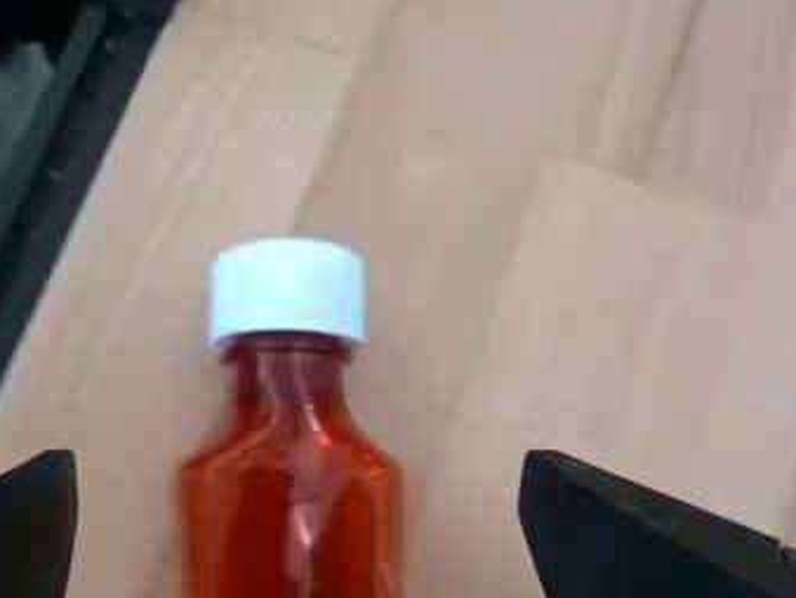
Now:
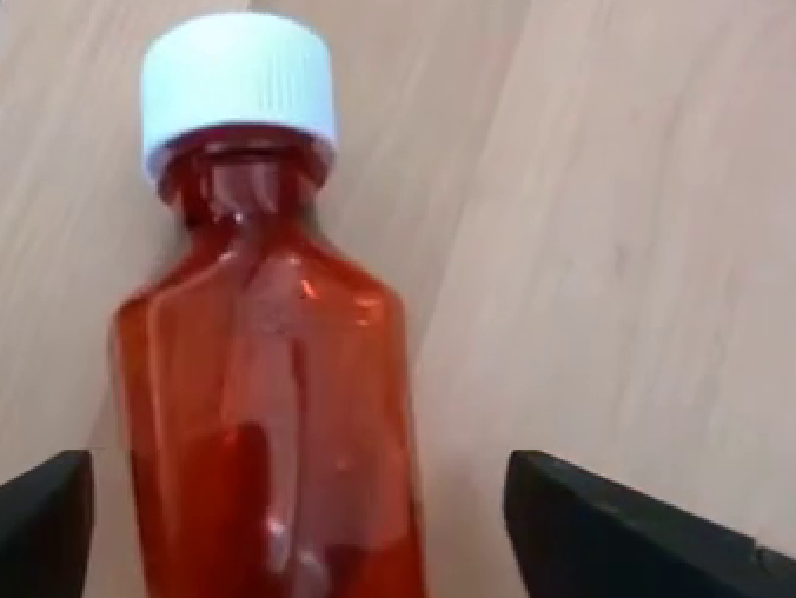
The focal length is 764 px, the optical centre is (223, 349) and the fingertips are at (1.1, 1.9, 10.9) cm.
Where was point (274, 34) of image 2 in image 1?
[316, 258]
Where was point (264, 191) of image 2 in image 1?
[301, 379]
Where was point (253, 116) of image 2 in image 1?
[296, 325]
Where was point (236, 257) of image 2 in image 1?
[274, 432]
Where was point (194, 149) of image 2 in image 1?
[248, 343]
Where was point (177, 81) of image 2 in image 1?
[238, 291]
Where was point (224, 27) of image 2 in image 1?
[276, 251]
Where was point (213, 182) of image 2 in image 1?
[263, 375]
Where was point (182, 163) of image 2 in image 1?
[238, 355]
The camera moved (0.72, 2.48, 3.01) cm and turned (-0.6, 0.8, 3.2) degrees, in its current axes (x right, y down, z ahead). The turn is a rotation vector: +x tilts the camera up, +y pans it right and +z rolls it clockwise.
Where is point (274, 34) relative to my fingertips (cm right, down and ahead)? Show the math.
Match in image 1: (316, 258)
Lens distortion: small
Corrected for the turn = (316, 258) rotated by (0.6, -0.8, -3.2) degrees = (300, 245)
Shift in y = 245 − 34 = 211 px
Pixels from centre = 245 − 349 = -104 px
Depth = (focal length × move down − pixels from centre × move ahead) / shift = (764 × 2.48 − (-104) × 3.01) / 211 = (1894.72 − (-313.04)) / 211 = 2207.76 / 211 = 10.5 cm
Right of the camera = (x − centre x) × depth / focal length = (274 − 223) × 10.5 / 764 = 0.7 cm
Down from the camera = (y − centre y) × depth / focal length = (34 − 349) × 10.5 / 764 = -4.3 cm
Offset = (right, down, depth) − fingertips = (0.7, -4.3, 10.5) − (1.1, 1.9, 10.9) = (-0.4, -6.2, -0.4) cm
Would the fingertips close on that exact spot? no
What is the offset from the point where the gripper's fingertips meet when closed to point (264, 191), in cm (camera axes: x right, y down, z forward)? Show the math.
Match in image 1: (301, 379)
Lens distortion: small
Corrected for the turn = (301, 379) rotated by (0.6, -0.8, -3.2) degrees = (292, 367)
Shift in y = 367 − 191 = 176 px
Pixels from centre = 367 − 349 = 18 px
Depth = (focal length × move down − pixels from centre × move ahead) / shift = (764 × 2.48 − 18 × 3.01) / 176 = (1894.72 − 54.18) / 176 = 1840.54 / 176 = 10.5 cm
Right of the camera = (x − centre x) × depth / focal length = (264 − 223) × 10.5 / 764 = 0.6 cm
Down from the camera = (y − centre y) × depth / focal length = (191 − 349) × 10.5 / 764 = -2.2 cm
Offset = (right, down, depth) − fingertips = (0.6, -2.2, 10.5) − (1.1, 1.9, 10.9) = (-0.5, -4.1, -0.4) cm
Would the fingertips close on that exact spot? no
